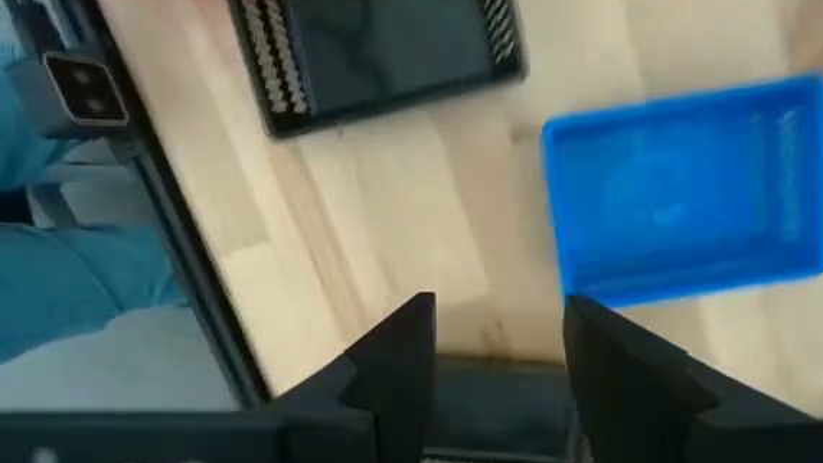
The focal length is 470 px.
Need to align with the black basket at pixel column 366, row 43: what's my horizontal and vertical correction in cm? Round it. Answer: Move 7 centimetres to the left and 7 centimetres up to align with the black basket at pixel column 366, row 43.
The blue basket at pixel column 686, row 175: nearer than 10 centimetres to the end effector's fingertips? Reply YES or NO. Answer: NO
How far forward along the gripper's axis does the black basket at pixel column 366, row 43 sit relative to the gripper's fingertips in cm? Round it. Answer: About 24 centimetres along the axis.
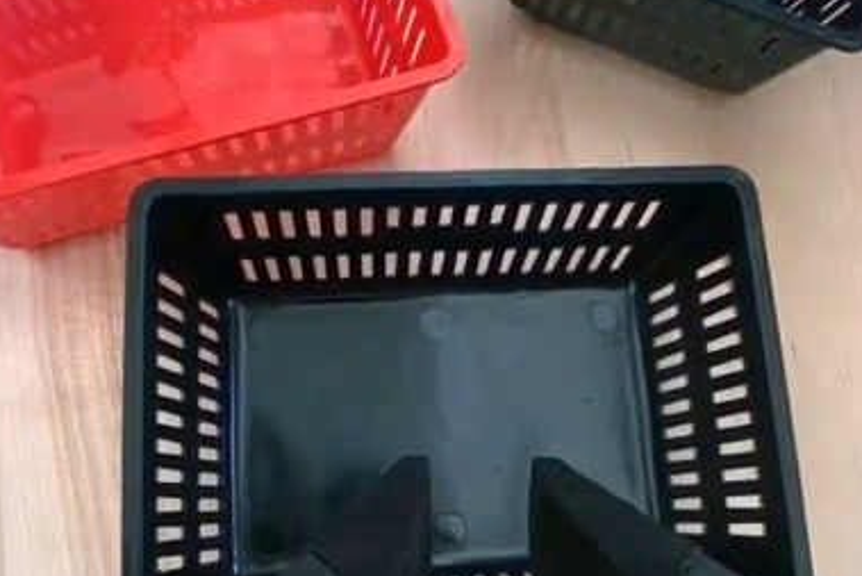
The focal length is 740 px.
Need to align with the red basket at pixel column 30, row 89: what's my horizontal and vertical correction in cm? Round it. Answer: Move 14 centimetres to the left and 6 centimetres up to align with the red basket at pixel column 30, row 89.
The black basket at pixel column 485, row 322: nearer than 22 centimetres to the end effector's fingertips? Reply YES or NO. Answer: YES
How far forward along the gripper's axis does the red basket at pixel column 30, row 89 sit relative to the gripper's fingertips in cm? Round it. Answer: About 16 centimetres along the axis.
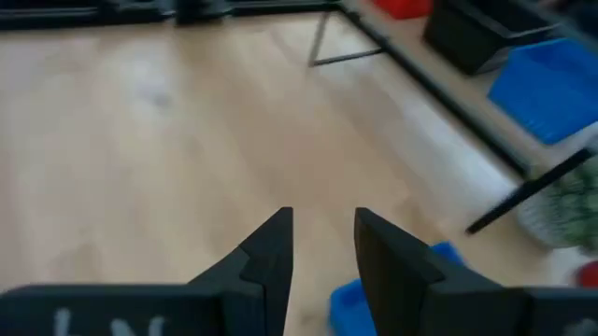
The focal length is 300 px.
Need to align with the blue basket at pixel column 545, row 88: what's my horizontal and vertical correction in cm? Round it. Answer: Move 26 centimetres to the right and 2 centimetres up to align with the blue basket at pixel column 545, row 88.
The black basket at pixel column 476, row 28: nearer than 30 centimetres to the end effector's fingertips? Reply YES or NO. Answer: NO
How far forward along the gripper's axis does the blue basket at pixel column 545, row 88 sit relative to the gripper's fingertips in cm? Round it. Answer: About 25 centimetres along the axis.
